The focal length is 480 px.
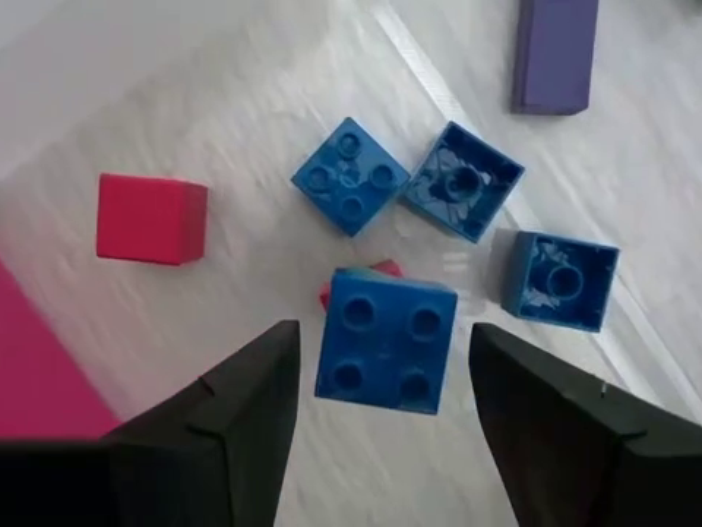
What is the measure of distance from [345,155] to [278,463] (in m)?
0.117

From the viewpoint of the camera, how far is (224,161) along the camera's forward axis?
0.199 meters

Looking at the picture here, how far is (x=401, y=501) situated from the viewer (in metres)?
0.212

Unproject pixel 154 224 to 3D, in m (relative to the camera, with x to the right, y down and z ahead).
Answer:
(-0.072, -0.014, 0.172)

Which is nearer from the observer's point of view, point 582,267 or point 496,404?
point 496,404

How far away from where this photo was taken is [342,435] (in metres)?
0.210

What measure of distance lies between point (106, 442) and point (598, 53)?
22.2 centimetres

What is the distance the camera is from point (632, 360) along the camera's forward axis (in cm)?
20.6

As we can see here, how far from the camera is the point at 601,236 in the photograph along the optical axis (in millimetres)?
201

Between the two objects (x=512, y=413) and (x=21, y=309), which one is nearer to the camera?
(x=512, y=413)

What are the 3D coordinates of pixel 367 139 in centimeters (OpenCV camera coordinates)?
(0.6, -4.6, 17.7)

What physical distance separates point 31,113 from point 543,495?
0.750 feet

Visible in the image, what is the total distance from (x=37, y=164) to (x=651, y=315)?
26.9 centimetres

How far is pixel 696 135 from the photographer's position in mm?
197

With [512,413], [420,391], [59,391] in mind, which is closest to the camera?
[512,413]

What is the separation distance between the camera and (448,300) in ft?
0.369

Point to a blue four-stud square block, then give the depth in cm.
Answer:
(385,340), 11.3 cm

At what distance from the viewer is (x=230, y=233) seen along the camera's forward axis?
0.662ft
